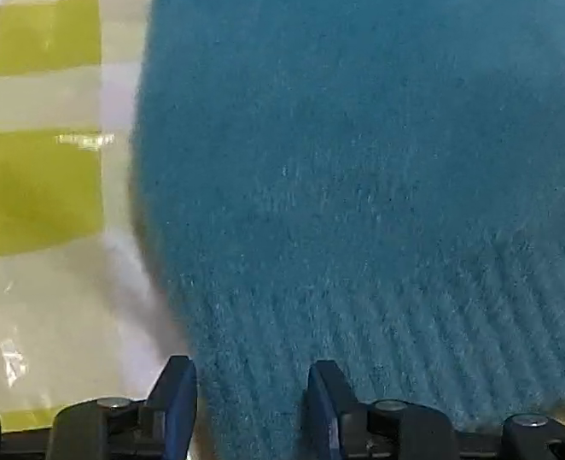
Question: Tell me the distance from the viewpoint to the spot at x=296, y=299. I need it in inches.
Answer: That's 7.0 inches.

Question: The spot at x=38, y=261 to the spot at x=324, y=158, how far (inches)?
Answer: My estimate is 4.0 inches.

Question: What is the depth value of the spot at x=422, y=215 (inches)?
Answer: About 7.8 inches.

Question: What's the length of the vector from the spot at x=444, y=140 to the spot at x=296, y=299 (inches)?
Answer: I get 3.3 inches.

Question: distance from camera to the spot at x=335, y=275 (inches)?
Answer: It's about 7.2 inches away.

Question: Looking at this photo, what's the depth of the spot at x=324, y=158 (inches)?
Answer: About 8.4 inches.

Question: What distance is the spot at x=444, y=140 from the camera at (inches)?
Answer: I'd say 8.7 inches.

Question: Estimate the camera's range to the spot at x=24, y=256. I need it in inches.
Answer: 7.8 inches, roughly.

